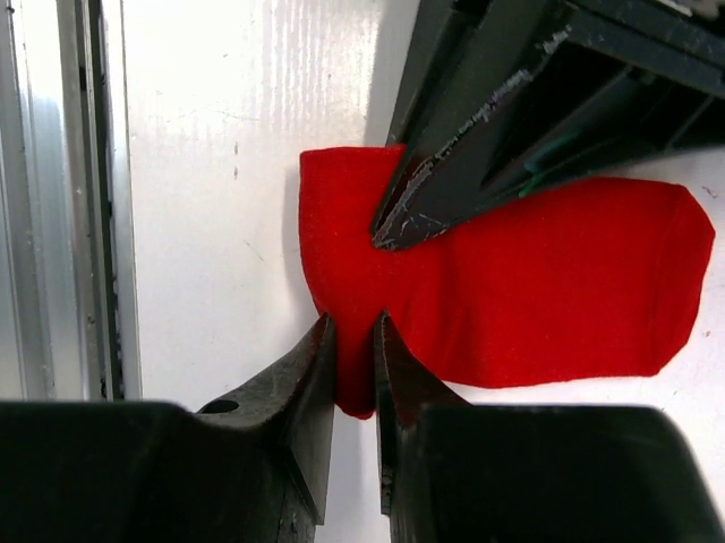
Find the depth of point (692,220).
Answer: Approximately 176 millimeters.
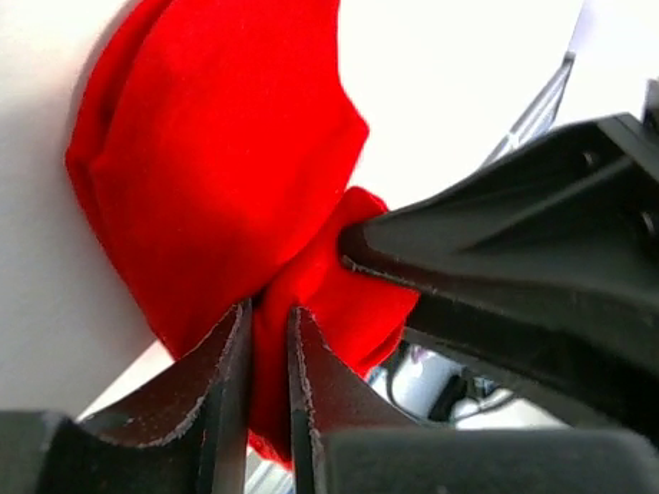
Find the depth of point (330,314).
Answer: Approximately 155 millimeters.
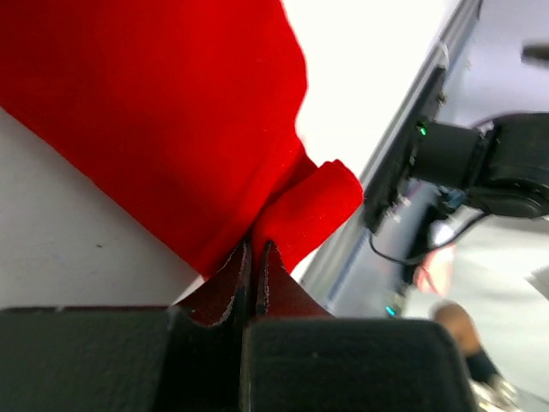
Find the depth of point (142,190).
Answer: Approximately 101 millimeters.
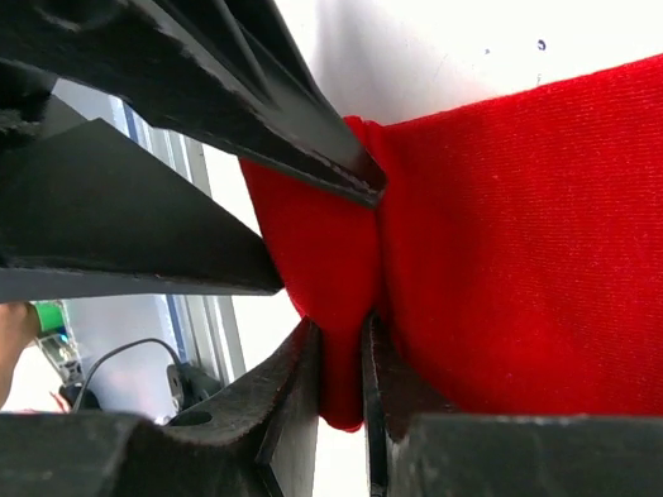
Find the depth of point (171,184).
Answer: Approximately 137 millimeters.
